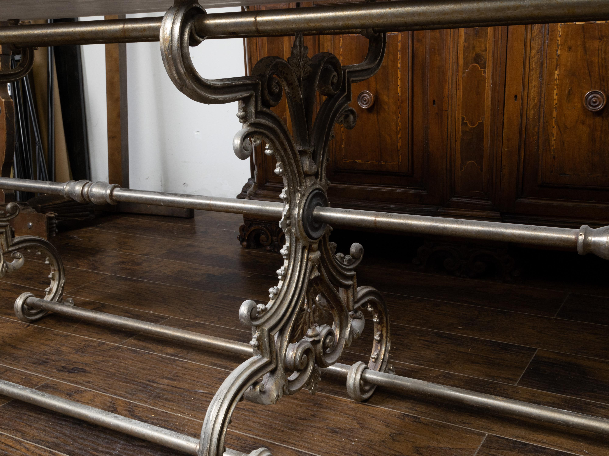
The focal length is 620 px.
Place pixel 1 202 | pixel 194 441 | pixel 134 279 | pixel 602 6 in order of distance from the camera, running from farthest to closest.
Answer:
pixel 1 202 > pixel 134 279 > pixel 194 441 > pixel 602 6

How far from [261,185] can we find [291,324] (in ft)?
4.47

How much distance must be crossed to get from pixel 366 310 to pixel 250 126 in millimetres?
1002

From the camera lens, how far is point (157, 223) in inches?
111

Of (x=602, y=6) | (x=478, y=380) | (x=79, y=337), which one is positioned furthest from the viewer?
(x=79, y=337)

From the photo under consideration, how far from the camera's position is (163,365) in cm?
148

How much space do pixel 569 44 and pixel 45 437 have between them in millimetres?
1687

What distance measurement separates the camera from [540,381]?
1354 mm

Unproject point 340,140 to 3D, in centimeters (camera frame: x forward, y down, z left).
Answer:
(217, -31, -13)

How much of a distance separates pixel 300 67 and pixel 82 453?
2.62 feet

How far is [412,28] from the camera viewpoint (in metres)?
0.90

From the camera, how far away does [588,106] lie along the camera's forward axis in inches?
70.7

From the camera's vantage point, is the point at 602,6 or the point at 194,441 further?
the point at 194,441

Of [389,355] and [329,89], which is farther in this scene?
[389,355]

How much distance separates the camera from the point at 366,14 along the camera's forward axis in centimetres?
77

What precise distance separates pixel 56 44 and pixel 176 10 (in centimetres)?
52

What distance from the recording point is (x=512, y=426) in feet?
3.90

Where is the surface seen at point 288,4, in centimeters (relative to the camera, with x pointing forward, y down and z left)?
(214, -78, 5)

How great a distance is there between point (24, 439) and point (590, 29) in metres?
1.76

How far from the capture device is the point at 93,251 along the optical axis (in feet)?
7.98

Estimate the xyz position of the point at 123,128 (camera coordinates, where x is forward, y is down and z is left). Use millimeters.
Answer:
(2979, -480, 872)

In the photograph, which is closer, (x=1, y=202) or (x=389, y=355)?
(x=389, y=355)

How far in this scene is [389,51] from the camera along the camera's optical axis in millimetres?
2029
